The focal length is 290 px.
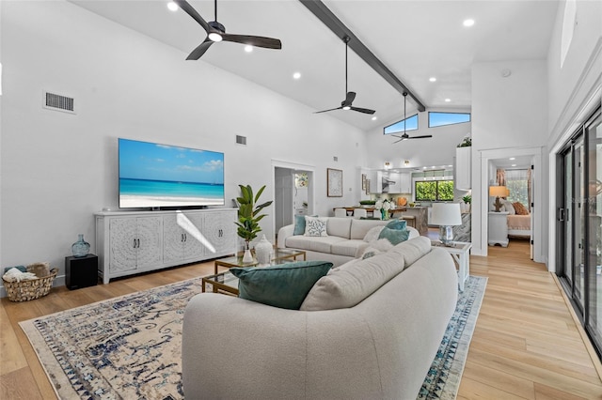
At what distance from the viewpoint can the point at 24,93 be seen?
3.53 m

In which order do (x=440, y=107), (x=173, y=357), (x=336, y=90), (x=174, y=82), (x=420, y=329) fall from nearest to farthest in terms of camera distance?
1. (x=420, y=329)
2. (x=173, y=357)
3. (x=174, y=82)
4. (x=336, y=90)
5. (x=440, y=107)

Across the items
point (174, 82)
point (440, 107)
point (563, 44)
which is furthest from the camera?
point (440, 107)

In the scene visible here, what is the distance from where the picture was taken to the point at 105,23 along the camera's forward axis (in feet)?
13.8

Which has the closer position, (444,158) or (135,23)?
(135,23)

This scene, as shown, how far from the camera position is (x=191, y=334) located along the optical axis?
1.36 metres

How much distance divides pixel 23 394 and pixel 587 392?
10.8ft

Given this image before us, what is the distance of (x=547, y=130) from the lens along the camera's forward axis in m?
5.10

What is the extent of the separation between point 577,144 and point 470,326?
230cm

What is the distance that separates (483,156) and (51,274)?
7112 millimetres

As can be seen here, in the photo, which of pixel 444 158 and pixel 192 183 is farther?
pixel 444 158

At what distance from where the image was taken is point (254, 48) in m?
5.39

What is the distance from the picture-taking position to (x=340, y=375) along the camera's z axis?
1021 mm

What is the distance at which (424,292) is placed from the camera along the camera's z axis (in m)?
1.61

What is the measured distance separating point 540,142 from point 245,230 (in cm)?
541

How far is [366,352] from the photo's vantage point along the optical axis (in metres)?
1.05

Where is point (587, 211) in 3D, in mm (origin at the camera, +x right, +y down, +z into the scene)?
(2567, 105, 2627)

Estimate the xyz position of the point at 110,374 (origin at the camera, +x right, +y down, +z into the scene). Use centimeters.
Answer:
(-121, 111, 187)

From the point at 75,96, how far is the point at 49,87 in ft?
0.91

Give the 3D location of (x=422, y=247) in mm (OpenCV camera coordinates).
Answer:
(944, 368, 2271)

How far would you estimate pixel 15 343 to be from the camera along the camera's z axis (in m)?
2.28

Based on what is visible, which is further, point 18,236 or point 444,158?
point 444,158

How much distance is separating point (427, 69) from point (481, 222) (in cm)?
346
